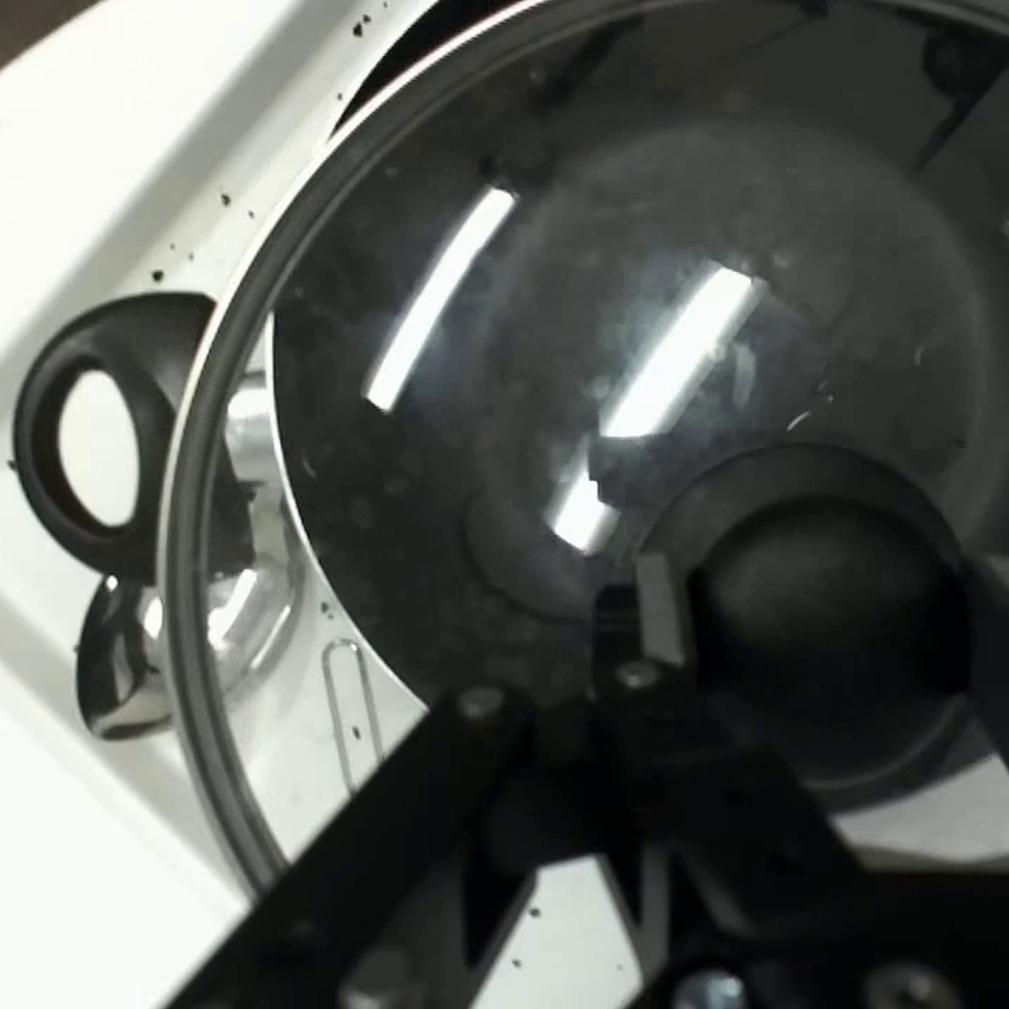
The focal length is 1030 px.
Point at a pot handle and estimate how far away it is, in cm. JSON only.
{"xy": [128, 341], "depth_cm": 28.4}
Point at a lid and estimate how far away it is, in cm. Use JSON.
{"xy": [856, 278], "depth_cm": 24.0}
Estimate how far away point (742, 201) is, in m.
0.238
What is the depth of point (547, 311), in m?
0.238
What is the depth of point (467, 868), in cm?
10.0
